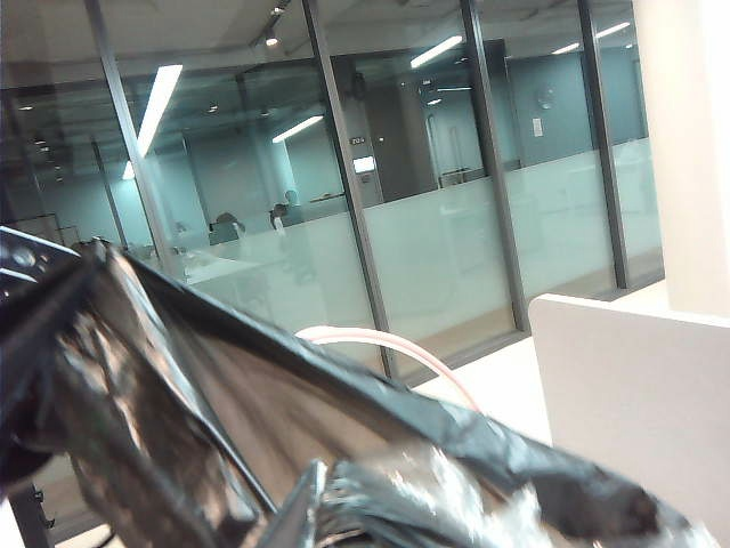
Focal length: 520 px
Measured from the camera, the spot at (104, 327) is 0.20 m away.
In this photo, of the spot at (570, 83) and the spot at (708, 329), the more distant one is the spot at (570, 83).
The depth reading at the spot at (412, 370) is 3.24 m.
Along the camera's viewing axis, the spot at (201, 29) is 2.74 m out.
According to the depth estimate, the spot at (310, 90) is 3.00 m from the camera.
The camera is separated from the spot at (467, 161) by 3.40 m.
